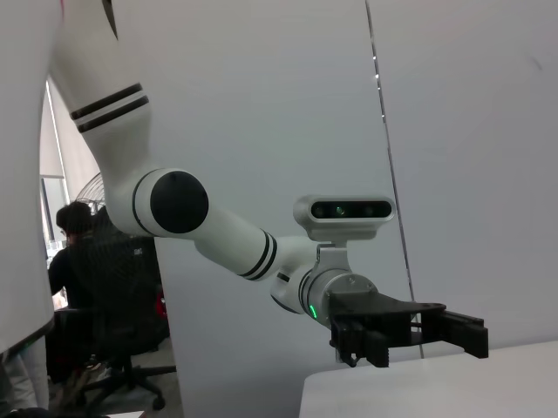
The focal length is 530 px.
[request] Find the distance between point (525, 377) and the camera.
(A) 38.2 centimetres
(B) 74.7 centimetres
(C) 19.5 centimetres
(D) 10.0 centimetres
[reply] B
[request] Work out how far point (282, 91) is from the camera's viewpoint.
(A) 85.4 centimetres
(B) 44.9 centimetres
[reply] A
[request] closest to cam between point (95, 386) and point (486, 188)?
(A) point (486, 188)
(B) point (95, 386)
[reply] A
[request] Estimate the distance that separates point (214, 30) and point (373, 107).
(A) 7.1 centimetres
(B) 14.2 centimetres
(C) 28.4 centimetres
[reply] C
